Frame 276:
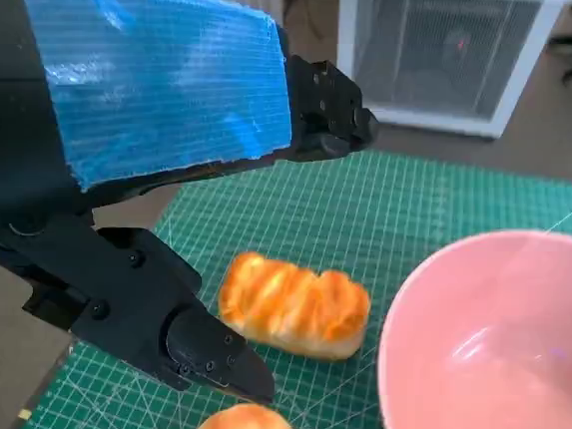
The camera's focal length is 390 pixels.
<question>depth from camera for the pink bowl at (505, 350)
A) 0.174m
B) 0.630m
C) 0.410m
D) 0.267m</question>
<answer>D) 0.267m</answer>
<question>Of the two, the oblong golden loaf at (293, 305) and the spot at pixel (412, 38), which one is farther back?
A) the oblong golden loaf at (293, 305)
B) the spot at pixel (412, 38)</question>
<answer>B) the spot at pixel (412, 38)</answer>
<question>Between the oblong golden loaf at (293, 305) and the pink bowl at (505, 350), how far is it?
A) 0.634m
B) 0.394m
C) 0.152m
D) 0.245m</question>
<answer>C) 0.152m</answer>
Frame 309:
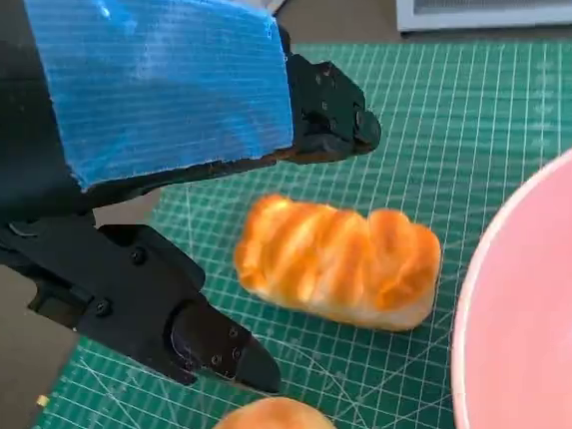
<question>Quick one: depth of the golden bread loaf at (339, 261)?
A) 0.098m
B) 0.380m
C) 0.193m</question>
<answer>C) 0.193m</answer>
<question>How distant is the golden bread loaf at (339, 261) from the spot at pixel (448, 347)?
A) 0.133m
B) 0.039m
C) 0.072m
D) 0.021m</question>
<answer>C) 0.072m</answer>
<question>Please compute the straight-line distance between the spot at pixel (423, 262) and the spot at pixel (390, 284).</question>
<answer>0.019m</answer>
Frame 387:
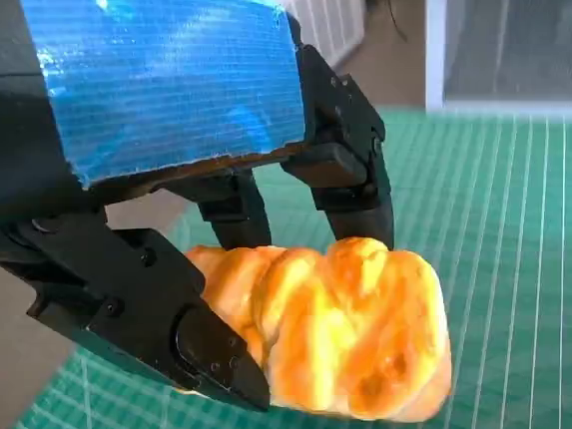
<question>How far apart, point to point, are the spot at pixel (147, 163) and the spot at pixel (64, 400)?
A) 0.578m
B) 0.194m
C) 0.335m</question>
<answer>B) 0.194m</answer>
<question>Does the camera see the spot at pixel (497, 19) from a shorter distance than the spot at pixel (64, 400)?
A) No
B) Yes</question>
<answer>A) No</answer>
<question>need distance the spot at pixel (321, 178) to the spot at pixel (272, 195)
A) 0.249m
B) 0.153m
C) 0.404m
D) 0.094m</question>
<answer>B) 0.153m</answer>
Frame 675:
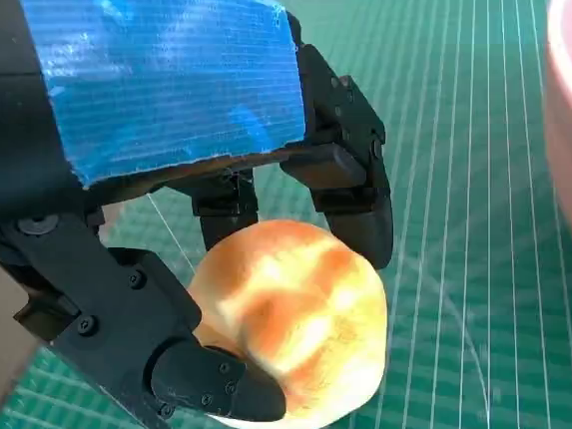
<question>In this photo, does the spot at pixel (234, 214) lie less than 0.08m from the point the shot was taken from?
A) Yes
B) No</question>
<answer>B) No</answer>
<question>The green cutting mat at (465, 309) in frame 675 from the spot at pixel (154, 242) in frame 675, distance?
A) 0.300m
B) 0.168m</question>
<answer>B) 0.168m</answer>
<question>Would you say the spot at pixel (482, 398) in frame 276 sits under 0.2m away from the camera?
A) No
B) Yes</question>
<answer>A) No</answer>
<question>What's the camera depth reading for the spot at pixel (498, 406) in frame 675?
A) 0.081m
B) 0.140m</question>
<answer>B) 0.140m</answer>
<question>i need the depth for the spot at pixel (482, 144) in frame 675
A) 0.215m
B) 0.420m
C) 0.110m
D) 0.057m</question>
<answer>A) 0.215m</answer>
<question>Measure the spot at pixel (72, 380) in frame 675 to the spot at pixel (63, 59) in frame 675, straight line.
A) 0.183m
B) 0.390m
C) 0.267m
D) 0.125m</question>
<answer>A) 0.183m</answer>
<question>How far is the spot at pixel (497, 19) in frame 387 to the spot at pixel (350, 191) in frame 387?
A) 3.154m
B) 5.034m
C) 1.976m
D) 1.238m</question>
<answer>D) 1.238m</answer>
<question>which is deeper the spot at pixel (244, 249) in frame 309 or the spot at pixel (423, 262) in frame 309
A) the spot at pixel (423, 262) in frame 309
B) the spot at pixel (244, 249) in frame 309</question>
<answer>B) the spot at pixel (244, 249) in frame 309</answer>
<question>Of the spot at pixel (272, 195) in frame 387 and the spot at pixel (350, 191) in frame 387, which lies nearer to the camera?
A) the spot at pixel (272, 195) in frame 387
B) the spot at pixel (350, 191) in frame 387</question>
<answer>B) the spot at pixel (350, 191) in frame 387</answer>
